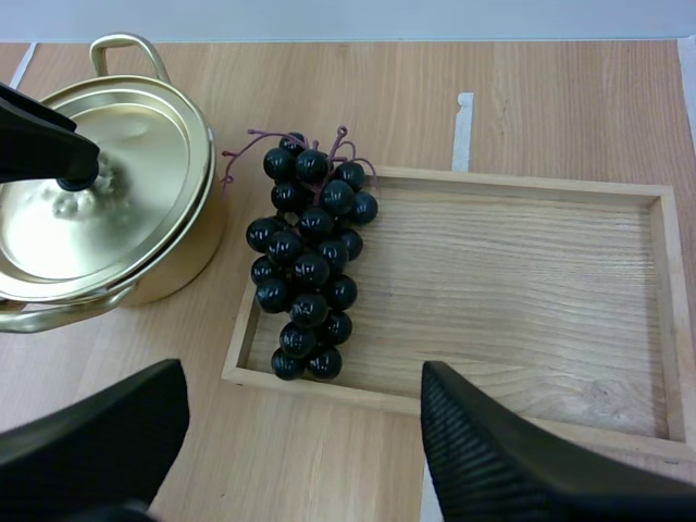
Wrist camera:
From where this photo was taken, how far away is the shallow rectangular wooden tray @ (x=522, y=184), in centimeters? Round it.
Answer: 28 centimeters
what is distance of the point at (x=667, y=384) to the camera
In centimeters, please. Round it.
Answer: 23 centimeters
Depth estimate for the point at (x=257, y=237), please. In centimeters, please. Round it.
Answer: 25 centimeters
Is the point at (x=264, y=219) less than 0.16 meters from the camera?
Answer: No
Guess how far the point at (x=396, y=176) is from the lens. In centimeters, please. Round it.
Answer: 29 centimeters
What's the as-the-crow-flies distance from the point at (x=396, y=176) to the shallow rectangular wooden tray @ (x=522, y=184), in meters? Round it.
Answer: 0.08 meters
